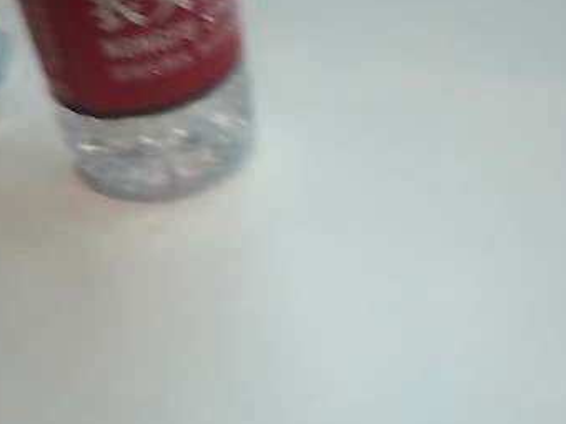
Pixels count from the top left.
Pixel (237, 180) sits 10.0 inches from the camera.
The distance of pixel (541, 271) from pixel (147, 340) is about 4.5 inches.
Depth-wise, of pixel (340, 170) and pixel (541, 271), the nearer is pixel (541, 271).
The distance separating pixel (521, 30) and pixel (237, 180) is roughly 5.3 inches.
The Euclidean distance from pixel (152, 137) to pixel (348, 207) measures 2.5 inches.
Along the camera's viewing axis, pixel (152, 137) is 8.9 inches out.
